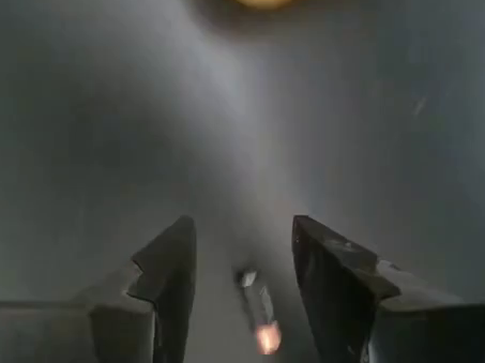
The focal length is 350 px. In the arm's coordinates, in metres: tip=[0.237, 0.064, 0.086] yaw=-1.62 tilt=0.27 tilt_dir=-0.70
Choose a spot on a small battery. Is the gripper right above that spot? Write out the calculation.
Small battery: pixel (263, 324)
Spot straight below the gripper: (194, 176)
Offset right in the picture ≈ 0.044 m
Offset up in the picture ≈ -0.097 m
Picture right, in the arm's axes = (cos(yaw), sin(yaw)) = (cos(-1.62), sin(-1.62)) = (-0.049, -0.999)
Picture up, in the arm's axes = (-sin(yaw), cos(yaw)) = (0.999, -0.049)
Move = offset right × picture right + offset up × picture up = 0.044 × (-0.049, -0.999) + (-0.097) × (0.999, -0.049) = (-0.099, -0.039) m
Goal = tip + move = (0.237, 0.064) + (-0.099, -0.039) = (0.138, 0.025) m
Length of the move = √((-0.099)² + (-0.039)²) = 0.106 m
Lined up (within 0.02 m)? 0.106 ≥ 0.02, so no
